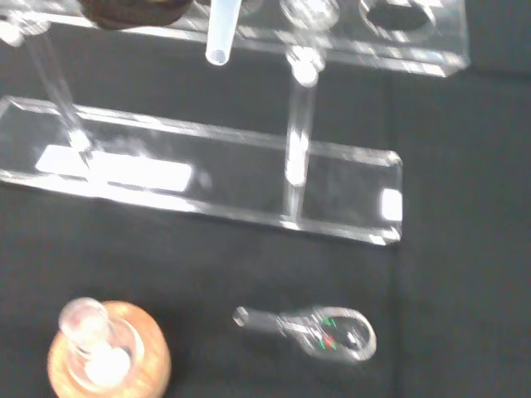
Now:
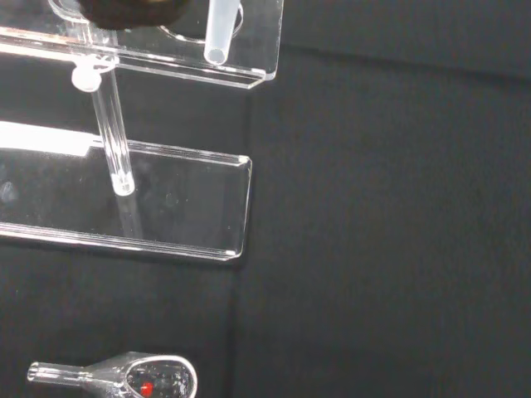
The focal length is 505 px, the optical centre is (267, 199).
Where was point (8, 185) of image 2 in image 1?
[204, 173]
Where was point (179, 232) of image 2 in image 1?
[342, 216]
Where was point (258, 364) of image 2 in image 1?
[421, 329]
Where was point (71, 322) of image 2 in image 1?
[261, 283]
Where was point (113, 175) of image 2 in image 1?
[288, 166]
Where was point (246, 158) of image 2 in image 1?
[396, 157]
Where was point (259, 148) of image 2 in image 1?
[406, 149]
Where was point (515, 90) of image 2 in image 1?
out of view
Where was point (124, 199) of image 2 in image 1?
[295, 187]
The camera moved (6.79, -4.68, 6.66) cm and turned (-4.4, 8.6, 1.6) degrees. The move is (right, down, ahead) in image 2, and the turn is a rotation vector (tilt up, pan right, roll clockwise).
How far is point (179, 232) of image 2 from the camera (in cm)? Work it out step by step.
In image 1: (342, 216)
Lens distortion: small
With the camera's turn undone = (342, 216) rotated by (4.4, -8.6, -1.6) degrees = (266, 176)
Shift in x = 266 - 179 = 87 px
Pixels from centre = 266 - 267 = -1 px
Depth = (focal length * move right - pixels from centre * move ahead) / shift = (505 * 6.79 - (-1) * 6.66) / 87 = (3428.95 - (-6.66)) / 87 = 3435.61 / 87 = 39.5 cm
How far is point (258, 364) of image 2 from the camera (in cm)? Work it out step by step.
In image 1: (421, 329)
Lens distortion: small
With the camera's turn undone = (421, 329) rotated by (4.4, -8.6, -1.6) degrees = (342, 282)
Shift in x = 342 - 258 = 84 px
Pixels from centre = 342 - 267 = 75 px
Depth = (focal length * move right - pixels from centre * move ahead) / shift = (505 * 6.79 - 75 * 6.66) / 84 = (3428.95 - 499.5) / 84 = 2929.45 / 84 = 34.9 cm
